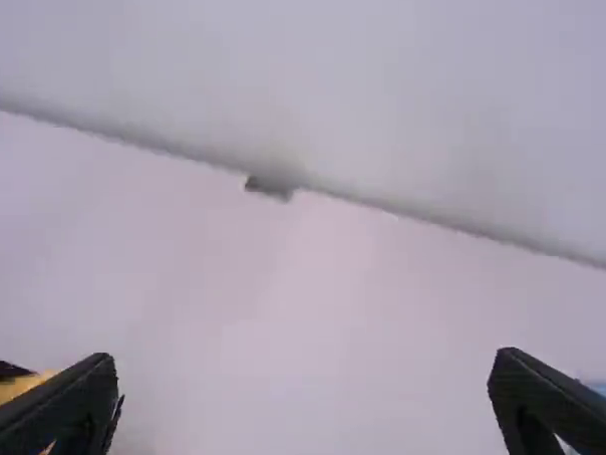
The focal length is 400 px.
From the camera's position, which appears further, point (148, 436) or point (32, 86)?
point (32, 86)

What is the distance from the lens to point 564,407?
6.9 centimetres

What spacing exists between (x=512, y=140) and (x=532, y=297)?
181mm

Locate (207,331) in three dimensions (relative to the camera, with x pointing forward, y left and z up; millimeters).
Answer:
(396, 96, -105)

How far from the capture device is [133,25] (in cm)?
46.6

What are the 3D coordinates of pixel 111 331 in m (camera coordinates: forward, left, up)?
(0.388, 0.190, -0.104)

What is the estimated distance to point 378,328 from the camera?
0.410 metres

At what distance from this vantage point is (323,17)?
0.397 m

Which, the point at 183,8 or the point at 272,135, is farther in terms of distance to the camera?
the point at 272,135

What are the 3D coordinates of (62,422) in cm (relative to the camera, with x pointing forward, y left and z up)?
(7.4, 4.6, -3.7)

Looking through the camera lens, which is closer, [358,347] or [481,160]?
[358,347]

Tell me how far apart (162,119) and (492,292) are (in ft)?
1.602

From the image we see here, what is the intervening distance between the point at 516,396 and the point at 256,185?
47.7 cm

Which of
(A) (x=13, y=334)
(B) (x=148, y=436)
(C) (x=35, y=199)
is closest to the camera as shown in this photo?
(B) (x=148, y=436)

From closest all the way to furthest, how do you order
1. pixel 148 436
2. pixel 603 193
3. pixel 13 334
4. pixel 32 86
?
pixel 148 436 < pixel 13 334 < pixel 603 193 < pixel 32 86

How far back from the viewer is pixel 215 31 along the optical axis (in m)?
0.442

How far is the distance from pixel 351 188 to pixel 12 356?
0.421 meters

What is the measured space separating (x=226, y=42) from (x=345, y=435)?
42.6 cm

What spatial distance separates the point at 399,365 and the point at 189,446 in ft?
0.676

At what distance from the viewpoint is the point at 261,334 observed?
397 mm

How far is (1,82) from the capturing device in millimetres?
601

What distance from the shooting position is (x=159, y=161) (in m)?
0.557

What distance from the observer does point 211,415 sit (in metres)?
0.345
